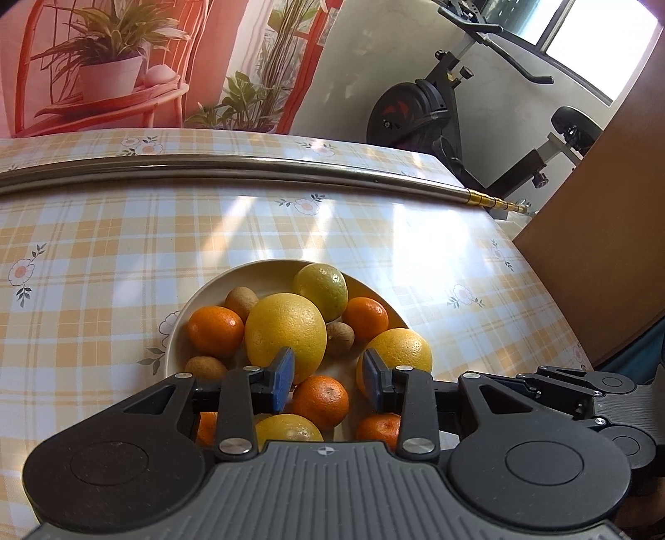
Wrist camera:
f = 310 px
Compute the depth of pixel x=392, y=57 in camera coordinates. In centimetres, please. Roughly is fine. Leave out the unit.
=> 121
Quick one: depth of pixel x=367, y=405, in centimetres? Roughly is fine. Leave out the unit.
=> 22
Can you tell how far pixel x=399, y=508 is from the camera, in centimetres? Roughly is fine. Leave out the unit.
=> 4
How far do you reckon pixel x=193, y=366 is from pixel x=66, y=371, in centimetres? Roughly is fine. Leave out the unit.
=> 10
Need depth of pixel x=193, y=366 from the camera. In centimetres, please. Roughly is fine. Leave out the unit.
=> 18
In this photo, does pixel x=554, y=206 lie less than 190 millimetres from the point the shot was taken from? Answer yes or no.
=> No
